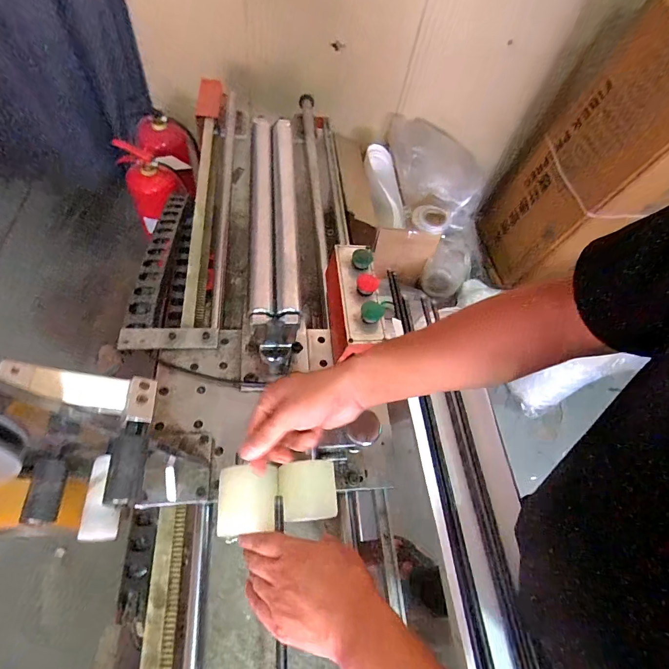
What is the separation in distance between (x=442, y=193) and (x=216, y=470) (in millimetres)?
1463

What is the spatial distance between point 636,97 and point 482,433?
4.077 ft

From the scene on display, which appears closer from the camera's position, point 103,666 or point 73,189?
point 103,666

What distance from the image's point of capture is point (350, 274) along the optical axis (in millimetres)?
725

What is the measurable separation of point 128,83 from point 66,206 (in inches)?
27.14

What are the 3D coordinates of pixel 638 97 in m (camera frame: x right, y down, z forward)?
(0.934, -0.729, 1.182)

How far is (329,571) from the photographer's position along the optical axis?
36.8 cm

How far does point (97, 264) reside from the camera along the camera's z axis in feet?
6.226

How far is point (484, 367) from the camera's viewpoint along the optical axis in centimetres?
41.0

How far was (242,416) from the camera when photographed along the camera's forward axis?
0.646 metres

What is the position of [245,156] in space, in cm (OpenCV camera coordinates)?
(-28.0, -55.8, 120.4)

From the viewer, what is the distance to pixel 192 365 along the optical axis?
0.678 metres

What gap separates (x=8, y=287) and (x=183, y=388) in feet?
5.405

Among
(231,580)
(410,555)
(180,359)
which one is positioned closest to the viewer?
(231,580)

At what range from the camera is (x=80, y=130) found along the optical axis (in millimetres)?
1613

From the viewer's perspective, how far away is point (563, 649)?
0.386 meters

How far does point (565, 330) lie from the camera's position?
38.2 centimetres

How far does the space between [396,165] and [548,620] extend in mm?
1649

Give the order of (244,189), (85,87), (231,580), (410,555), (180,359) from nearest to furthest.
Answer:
1. (231,580)
2. (180,359)
3. (244,189)
4. (410,555)
5. (85,87)

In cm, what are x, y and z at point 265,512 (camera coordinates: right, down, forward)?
(-7.7, 20.1, 43.5)

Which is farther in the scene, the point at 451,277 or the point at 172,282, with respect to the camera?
the point at 451,277

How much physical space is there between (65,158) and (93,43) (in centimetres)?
52.0

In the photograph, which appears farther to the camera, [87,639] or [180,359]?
[87,639]
